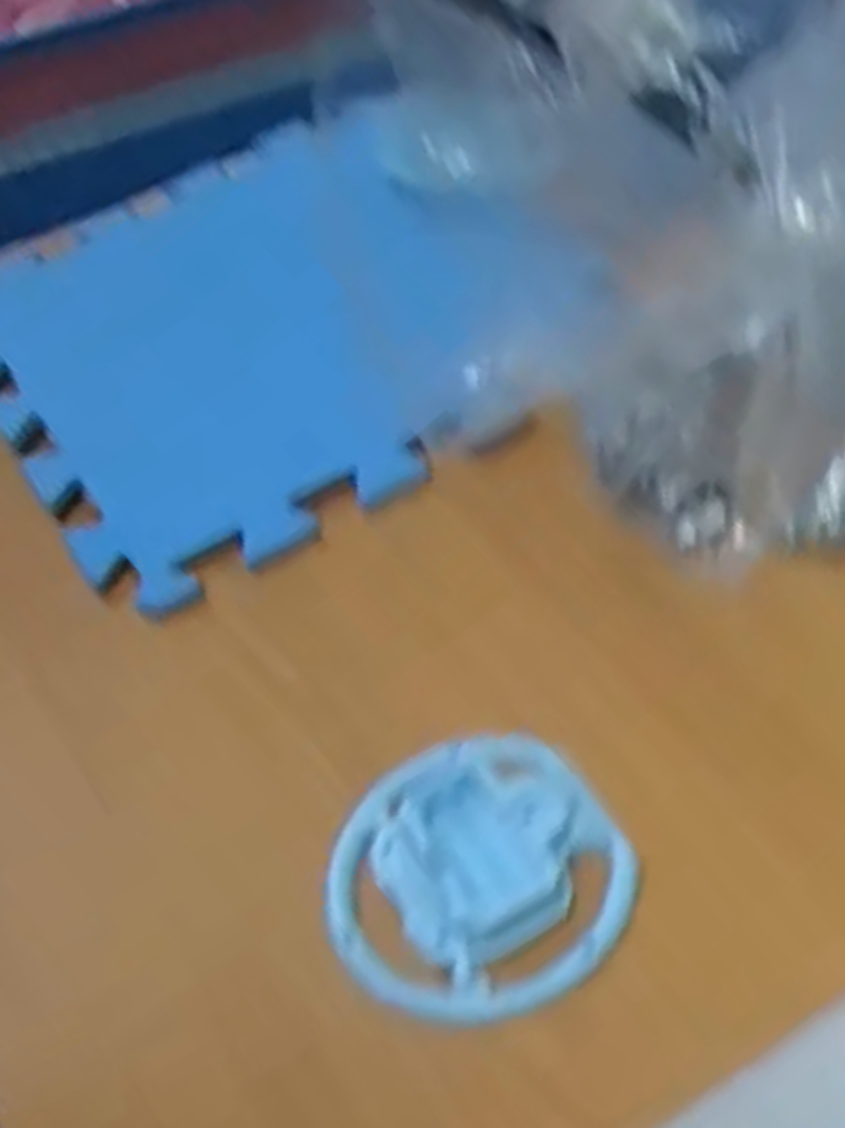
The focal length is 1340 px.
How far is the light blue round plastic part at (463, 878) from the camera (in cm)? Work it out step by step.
Endpoints: (323, 880), (640, 878)
Real size ≈ 10.7 cm
Size in the image = √((640 − 323)² + (880 − 878)²) = 317 px
Depth = focal length × real size / size in the image = 1340 × 10.7 / 317 = 45.2 cm
